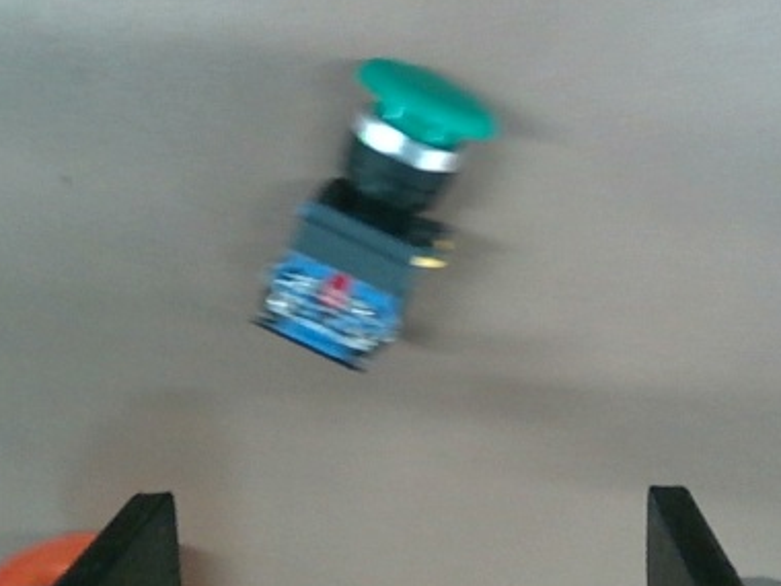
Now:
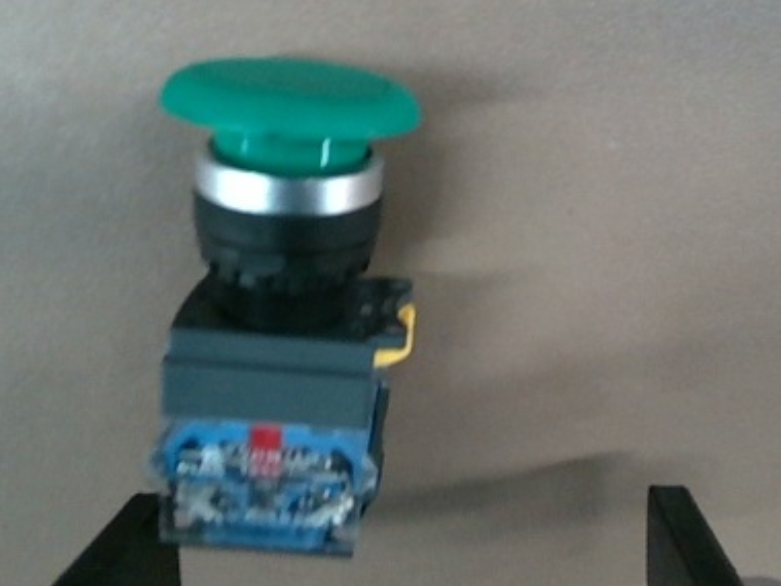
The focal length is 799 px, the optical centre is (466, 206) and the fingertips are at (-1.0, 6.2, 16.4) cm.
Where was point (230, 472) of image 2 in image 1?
[311, 294]
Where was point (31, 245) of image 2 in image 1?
[231, 124]
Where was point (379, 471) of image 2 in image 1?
[399, 329]
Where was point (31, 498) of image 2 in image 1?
[165, 276]
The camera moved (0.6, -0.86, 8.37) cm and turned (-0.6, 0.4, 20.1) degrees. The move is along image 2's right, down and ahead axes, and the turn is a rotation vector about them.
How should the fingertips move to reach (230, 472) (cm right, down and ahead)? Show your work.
In image 1: (311, 294)
Lens distortion: small
Corrected for the turn = (311, 294) rotated by (0.6, -0.4, -20.1) degrees = (344, 335)
Disparity in y = 335 − 472 = -137 px
Pixels from centre = 335 − 206 = 129 px
Depth = (focal length × move down − pixels from centre × move ahead) / disparity = (799 × (-0.86) − 129 × 8.37) / (-137) = (-687.14 − 1079.73) / (-137) = -1766.87 / (-137) = 12.9 cm
Right of the camera = (x − centre x) × depth / focal length = (230 − 466) × 12.9 / 799 = -3.8 cm
Down from the camera = (y − centre y) × depth / focal length = (472 − 206) × 12.9 / 799 = 4.3 cm
Offset = (right, down, depth) − fingertips = (-3.8, 4.3, 12.9) − (-1.0, 6.2, 16.4) = (-2.8, -1.9, -3.5) cm
If I closed now, would that point be between the fingertips? no
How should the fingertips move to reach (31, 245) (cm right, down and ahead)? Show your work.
In image 1: (231, 124)
Lens distortion: small
Corrected for the turn = (231, 124) rotated by (0.6, -0.4, -20.1) degrees = (210, 203)
Disparity in x = 210 − 31 = 179 px
Pixels from centre = 210 − 466 = -256 px
Depth = (focal length × move right − pixels from centre × move ahead) / disparity = (799 × 0.6 − (-256) × 8.37) / 179 = (479.4 − (-2142.72)) / 179 = 2622.12 / 179 = 14.6 cm
Right of the camera = (x − centre x) × depth / focal length = (31 − 466) × 14.6 / 799 = -7.9 cm
Down from the camera = (y − centre y) × depth / focal length = (245 − 206) × 14.6 / 799 = 0.7 cm
Offset = (right, down, depth) − fingertips = (-7.9, 0.7, 14.6) − (-1.0, 6.2, 16.4) = (-6.9, -5.5, -1.8) cm
If I closed now, would that point be between the fingertips? no
